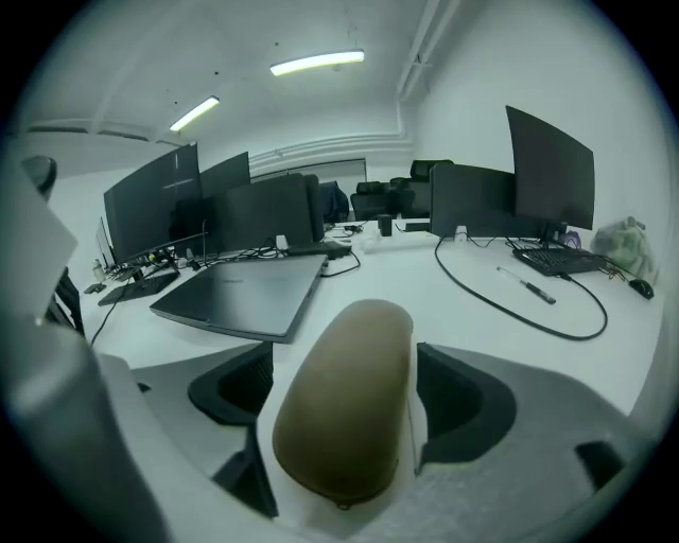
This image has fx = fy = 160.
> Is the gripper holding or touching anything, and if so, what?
It appears to have a smooth, rounded brown case-like object between its jaws.
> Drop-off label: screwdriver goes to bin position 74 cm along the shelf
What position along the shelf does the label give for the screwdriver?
74 cm
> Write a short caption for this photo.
A fisheye view of a white office desk with monitors, a closed laptop, keyboards and cables, seen from a gripper.
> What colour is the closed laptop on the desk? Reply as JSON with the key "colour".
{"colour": "grey"}
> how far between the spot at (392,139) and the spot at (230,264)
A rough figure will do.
~3.40 m
